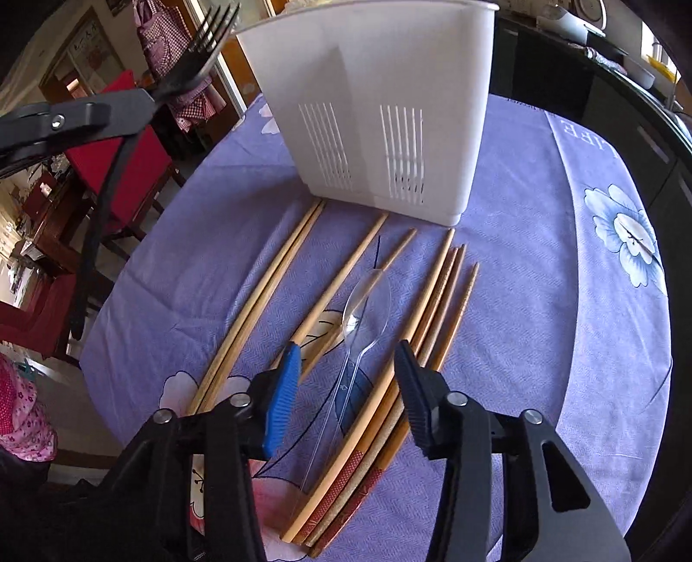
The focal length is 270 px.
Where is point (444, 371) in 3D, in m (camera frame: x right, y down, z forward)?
(0.059, 0.051, 0.144)

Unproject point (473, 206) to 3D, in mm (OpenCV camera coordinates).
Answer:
(105, -64, 191)

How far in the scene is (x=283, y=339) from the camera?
173 mm

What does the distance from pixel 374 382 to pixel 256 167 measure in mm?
255

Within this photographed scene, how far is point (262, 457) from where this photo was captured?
0.204 ft

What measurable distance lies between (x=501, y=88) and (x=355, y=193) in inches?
62.28

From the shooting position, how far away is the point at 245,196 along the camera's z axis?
0.250m

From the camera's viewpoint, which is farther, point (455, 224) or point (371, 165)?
point (455, 224)

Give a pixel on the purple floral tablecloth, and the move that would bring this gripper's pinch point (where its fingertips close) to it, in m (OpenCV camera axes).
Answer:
[540, 259], offset (0.146, -0.056, 0.030)

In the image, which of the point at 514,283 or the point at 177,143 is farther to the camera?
the point at 177,143

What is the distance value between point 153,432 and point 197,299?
6.50 inches

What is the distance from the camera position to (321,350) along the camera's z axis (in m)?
0.165

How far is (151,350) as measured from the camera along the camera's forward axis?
0.626 feet

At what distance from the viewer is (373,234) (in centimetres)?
19.3

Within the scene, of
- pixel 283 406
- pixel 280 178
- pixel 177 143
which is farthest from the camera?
pixel 177 143

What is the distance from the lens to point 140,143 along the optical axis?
2.603 ft

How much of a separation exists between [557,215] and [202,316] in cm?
31.5

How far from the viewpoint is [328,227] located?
208 mm

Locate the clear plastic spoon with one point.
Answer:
[365, 302]
